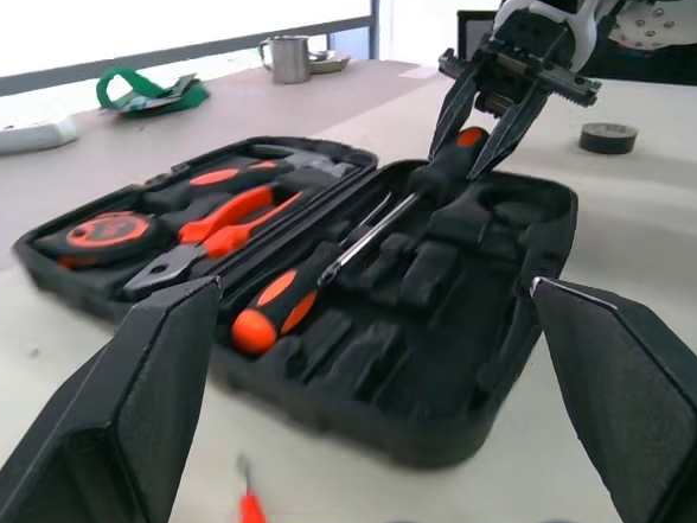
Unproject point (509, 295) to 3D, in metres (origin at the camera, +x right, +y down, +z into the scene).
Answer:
(0.076, 0.017, 0.225)

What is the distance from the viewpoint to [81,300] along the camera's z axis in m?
0.23

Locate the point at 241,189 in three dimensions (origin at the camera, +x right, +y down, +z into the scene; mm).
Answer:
(-77, -52, 336)

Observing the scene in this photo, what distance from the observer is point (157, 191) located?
13.10 inches

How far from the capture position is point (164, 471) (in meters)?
0.07

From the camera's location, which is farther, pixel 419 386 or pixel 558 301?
pixel 419 386

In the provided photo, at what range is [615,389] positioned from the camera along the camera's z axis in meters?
0.07

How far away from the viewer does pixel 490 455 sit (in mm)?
173

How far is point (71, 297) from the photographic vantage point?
0.24m

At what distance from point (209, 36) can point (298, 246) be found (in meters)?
0.90

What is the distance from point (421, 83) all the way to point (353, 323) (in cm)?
61.4

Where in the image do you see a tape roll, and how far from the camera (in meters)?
(608,135), 0.453 meters

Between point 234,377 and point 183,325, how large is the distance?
0.377ft

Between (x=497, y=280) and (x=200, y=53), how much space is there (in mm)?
939

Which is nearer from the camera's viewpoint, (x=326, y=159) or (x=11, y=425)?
(x=11, y=425)

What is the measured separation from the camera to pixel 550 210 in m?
0.31

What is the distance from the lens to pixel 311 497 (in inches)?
6.29

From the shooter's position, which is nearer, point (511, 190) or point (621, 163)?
point (511, 190)
